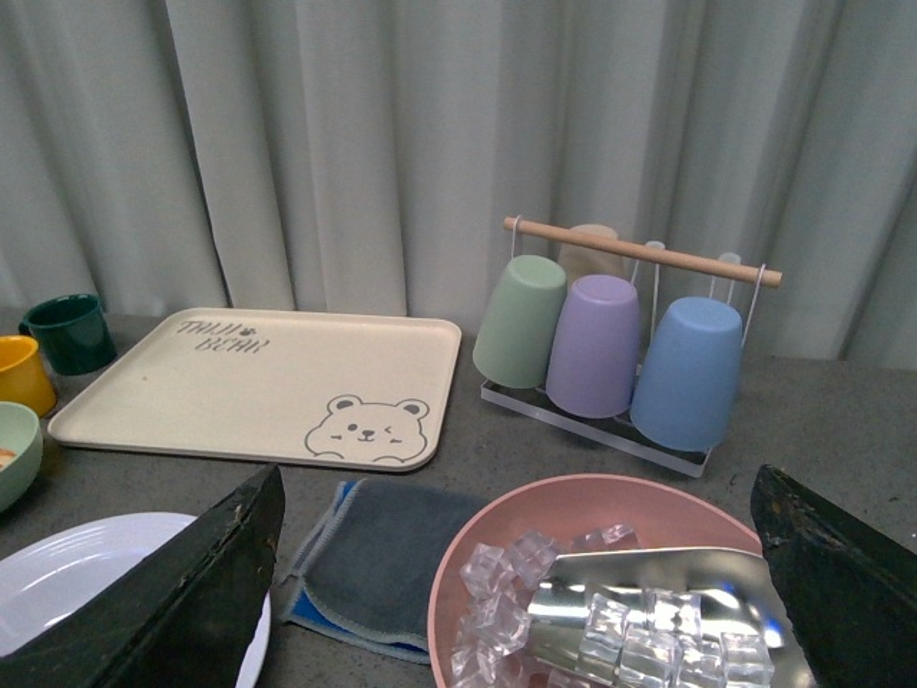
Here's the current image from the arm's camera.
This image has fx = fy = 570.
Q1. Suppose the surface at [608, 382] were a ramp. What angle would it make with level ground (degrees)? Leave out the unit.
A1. 89

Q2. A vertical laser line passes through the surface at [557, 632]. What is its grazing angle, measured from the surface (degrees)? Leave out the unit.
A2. 59

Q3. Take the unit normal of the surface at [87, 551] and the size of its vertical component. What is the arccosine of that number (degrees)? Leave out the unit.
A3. 30

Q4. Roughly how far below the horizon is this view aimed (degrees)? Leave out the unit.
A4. 29

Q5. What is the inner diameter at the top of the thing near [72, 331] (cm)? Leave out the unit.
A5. 6.2

